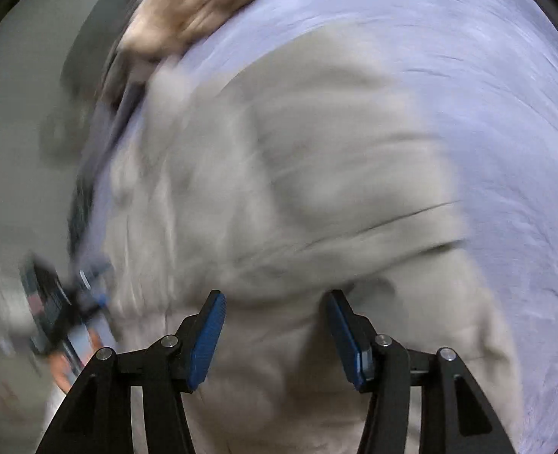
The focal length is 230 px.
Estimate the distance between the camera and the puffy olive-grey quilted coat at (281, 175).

130mm, roughly.

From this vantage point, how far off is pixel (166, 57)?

Roughly 325mm.

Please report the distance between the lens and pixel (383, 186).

Roughly 95mm from the viewpoint.

